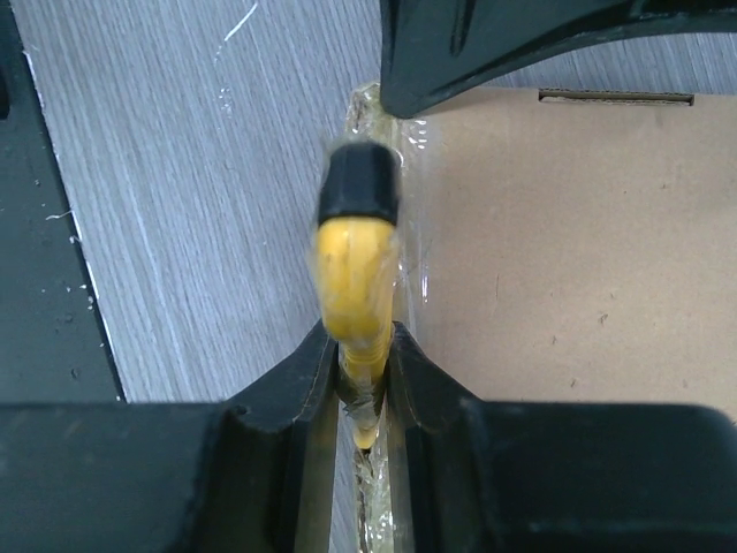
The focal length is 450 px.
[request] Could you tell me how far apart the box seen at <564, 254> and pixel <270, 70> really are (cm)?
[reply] 15.9 centimetres
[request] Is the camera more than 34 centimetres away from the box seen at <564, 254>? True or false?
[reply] false
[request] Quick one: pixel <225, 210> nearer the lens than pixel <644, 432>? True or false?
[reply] false
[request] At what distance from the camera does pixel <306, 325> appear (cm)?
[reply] 21.9 centimetres
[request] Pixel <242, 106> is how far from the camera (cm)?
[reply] 21.6 centimetres
